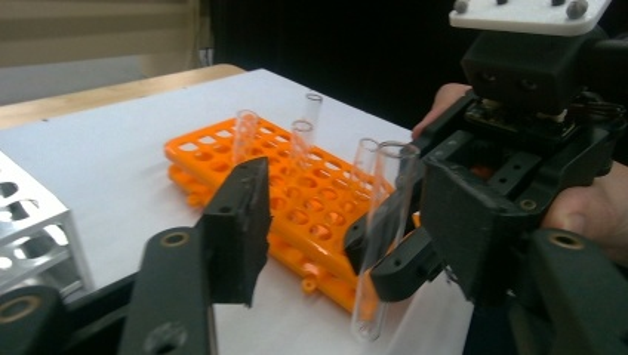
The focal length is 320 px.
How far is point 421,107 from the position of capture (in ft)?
3.644

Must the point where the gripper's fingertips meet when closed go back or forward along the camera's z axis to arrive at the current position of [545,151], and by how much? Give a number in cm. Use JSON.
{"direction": "forward", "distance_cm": 3.2}

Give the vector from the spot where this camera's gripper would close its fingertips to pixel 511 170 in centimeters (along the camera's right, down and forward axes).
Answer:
(7.8, -0.5, 3.1)

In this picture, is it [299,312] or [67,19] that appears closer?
[299,312]

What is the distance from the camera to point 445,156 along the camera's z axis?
0.164 meters

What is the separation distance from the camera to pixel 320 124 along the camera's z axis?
506mm

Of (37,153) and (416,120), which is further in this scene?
(416,120)

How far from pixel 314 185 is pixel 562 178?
20.1cm

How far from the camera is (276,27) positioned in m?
1.397

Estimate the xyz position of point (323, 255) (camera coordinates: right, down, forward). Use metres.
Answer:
(0.007, 0.056, 0.232)

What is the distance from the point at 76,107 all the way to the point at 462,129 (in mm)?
514

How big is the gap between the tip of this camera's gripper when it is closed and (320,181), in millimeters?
191

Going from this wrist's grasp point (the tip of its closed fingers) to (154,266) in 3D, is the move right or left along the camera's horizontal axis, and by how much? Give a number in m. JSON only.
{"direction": "left", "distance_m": 0.041}

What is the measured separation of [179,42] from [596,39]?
6.359 ft

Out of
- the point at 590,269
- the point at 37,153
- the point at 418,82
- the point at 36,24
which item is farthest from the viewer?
the point at 36,24

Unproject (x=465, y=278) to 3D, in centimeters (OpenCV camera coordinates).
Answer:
(3.8, 2.5, 8.0)

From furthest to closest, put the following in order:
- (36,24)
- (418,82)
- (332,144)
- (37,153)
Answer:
(36,24)
(418,82)
(332,144)
(37,153)

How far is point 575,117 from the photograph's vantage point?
0.476 ft

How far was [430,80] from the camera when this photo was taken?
3.483 ft

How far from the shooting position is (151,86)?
0.557 m

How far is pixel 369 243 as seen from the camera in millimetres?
138

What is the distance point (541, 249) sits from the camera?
66 millimetres

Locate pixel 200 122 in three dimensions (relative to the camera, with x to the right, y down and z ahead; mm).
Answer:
(-158, -78, 448)

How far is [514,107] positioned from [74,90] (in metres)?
2.280

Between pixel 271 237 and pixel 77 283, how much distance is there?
0.138 meters

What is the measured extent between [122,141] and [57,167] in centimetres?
7.3
